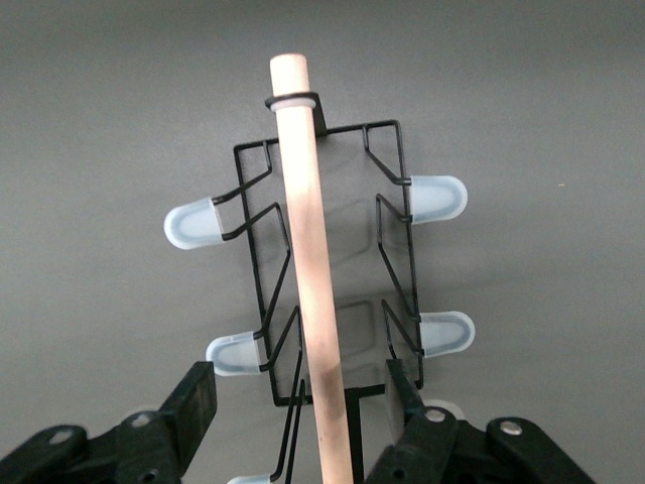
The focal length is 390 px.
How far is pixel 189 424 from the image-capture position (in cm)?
12.9

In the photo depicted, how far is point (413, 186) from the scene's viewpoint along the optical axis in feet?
0.558

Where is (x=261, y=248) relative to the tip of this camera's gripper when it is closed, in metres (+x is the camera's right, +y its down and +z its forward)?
(-0.044, -0.060, 0.166)

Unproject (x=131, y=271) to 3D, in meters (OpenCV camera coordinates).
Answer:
(-0.168, 0.022, 0.337)

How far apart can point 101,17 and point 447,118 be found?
11.19 inches

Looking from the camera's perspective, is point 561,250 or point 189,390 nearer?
point 189,390

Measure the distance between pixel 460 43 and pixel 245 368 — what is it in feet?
0.923

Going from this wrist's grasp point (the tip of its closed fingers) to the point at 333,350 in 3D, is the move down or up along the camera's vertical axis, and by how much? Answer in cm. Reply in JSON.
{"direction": "up", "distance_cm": 2.0}

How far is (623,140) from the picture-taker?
12.06 inches

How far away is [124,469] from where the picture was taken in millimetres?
86

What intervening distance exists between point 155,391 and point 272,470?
13.1cm

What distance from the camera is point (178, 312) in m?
0.342

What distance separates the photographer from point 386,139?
312mm

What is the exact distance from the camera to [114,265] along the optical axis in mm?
336

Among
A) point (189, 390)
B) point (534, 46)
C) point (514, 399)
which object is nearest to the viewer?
point (189, 390)

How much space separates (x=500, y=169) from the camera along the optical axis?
31.3cm

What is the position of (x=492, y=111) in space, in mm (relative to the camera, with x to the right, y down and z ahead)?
(131, -106, 306)

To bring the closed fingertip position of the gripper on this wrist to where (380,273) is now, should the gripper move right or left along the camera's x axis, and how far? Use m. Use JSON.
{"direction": "right", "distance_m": 0.057}

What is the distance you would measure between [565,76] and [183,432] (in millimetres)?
348

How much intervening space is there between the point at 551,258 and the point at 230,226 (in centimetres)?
27.0

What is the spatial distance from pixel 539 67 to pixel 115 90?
33.6cm

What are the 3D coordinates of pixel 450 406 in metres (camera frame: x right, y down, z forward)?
(0.112, 0.143, 0.347)

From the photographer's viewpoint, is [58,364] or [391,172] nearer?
[391,172]

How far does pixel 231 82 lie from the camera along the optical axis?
30.9 centimetres

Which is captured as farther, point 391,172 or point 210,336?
point 210,336

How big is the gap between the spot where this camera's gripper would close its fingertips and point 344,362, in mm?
187

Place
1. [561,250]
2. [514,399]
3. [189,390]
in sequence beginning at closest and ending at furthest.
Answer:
[189,390] < [561,250] < [514,399]
